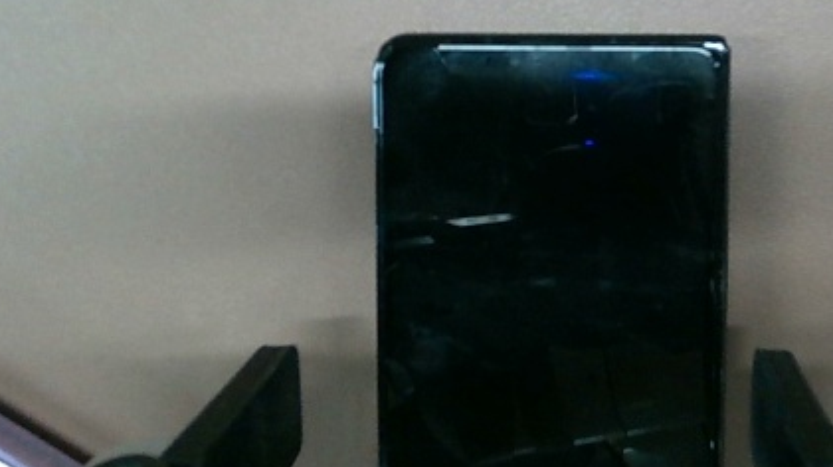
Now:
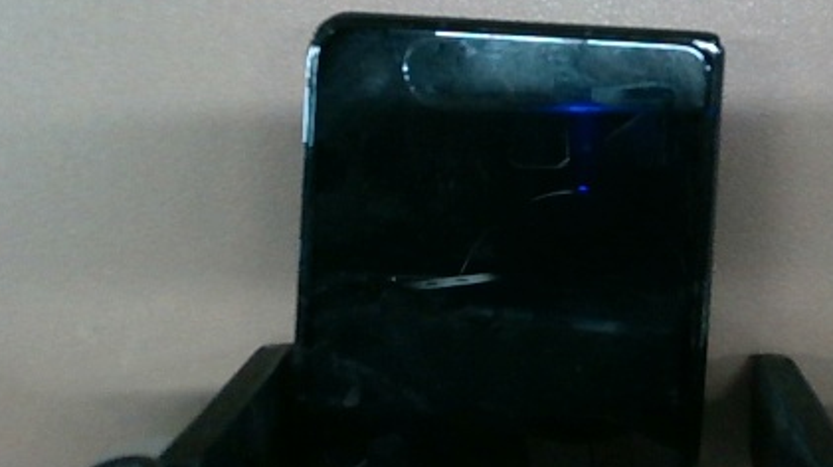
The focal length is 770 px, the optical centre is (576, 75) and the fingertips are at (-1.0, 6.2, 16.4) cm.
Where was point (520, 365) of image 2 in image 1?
[570, 324]
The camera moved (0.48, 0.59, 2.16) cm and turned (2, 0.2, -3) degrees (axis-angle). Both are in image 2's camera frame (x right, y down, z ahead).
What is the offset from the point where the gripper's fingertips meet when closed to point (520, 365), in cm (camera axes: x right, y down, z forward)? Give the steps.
Match in image 1: (570, 324)
Lens distortion: small
Without the rotation = (570, 324) rotated by (-2, -0.2, 3) degrees = (553, 353)
Parallax in x = 553 - 520 = 33 px
Pixels from centre = 553 - 576 = -23 px
Depth = (focal length * move right - pixels from centre * move ahead) / parallax = (770 * 0.48 - (-23) * 2.16) / 33 = (369.6 - (-49.68)) / 33 = 419.28 / 33 = 12.7 cm
Right of the camera = (x - centre x) * depth / focal length = (520 - 576) * 12.7 / 770 = -0.9 cm
Down from the camera = (y - centre y) * depth / focal length = (365 - 75) * 12.7 / 770 = 4.8 cm
From the fingertips = (right, down, depth) - fingertips = (-0.9, 4.8, 12.7) - (-1.0, 6.2, 16.4) = (0.1, -1.4, -3.7) cm
Between the fingers? maybe
